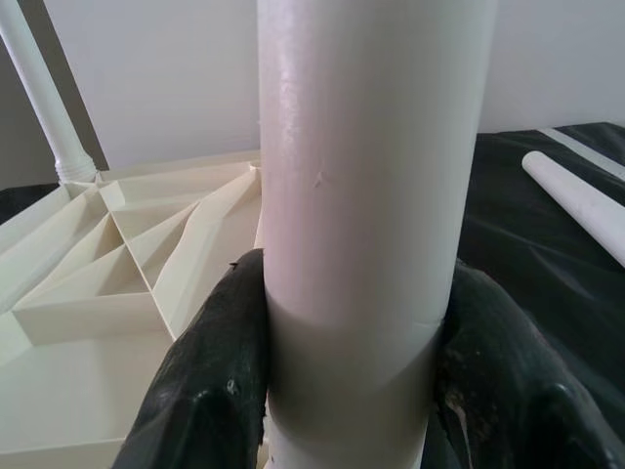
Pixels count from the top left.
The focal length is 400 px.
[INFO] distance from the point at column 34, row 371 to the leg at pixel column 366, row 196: 28 centimeters
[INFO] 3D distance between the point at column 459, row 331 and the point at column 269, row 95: 5 centimeters
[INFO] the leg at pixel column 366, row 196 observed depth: 6 centimeters
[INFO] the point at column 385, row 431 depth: 7 centimeters
